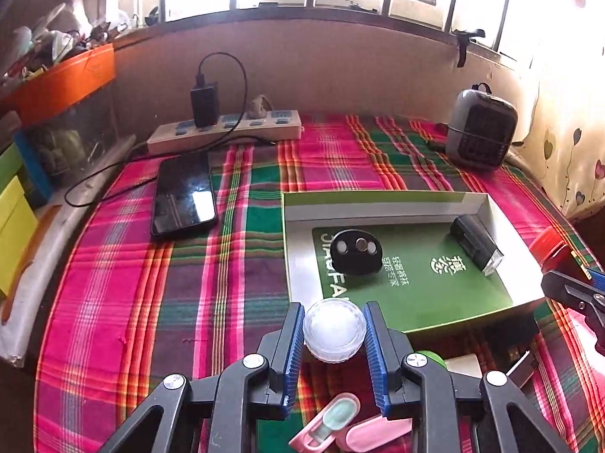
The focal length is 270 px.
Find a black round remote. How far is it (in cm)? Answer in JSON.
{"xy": [354, 250], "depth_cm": 21.9}
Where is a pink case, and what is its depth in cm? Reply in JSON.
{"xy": [376, 432], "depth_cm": 12.4}
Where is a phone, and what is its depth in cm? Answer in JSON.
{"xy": [184, 210], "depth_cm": 24.9}
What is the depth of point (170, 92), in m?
0.379
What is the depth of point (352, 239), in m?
0.223
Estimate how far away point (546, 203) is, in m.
0.372
